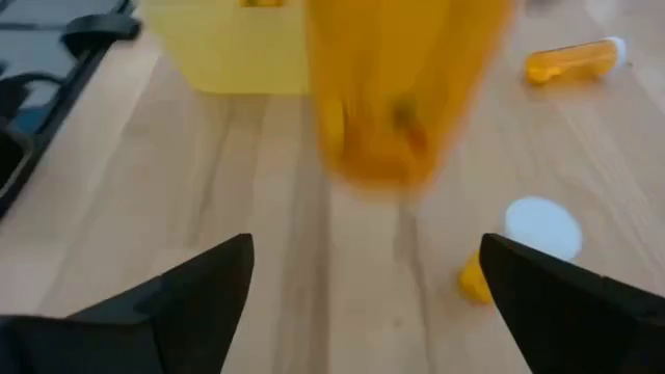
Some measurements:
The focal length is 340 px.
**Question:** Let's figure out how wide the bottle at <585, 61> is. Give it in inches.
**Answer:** About 1.0 inches

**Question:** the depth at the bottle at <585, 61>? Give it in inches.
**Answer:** About 9.6 inches

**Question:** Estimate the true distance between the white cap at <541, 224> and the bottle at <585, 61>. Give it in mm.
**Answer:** About 197 millimetres

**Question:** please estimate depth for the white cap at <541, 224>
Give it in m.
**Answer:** About 0.119 metres

